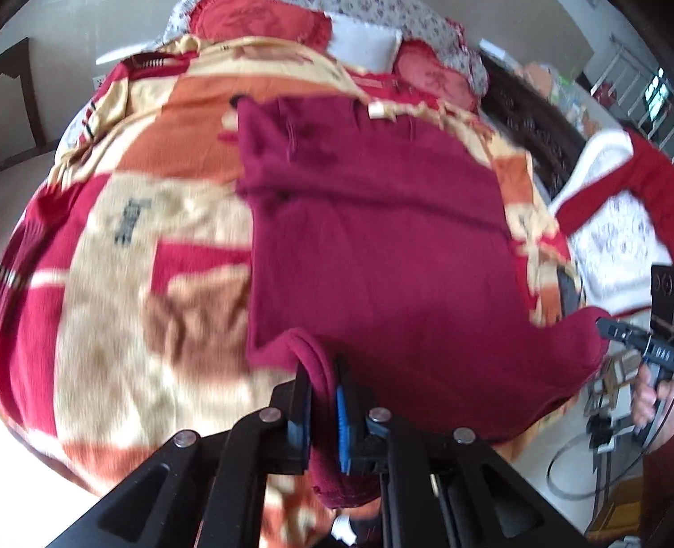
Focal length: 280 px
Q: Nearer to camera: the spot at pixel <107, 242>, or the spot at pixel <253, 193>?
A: the spot at pixel <107, 242>
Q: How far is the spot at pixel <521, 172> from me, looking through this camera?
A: It's roughly 61 cm from the lens.
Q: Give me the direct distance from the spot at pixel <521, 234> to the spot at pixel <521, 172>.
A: Around 32 cm.
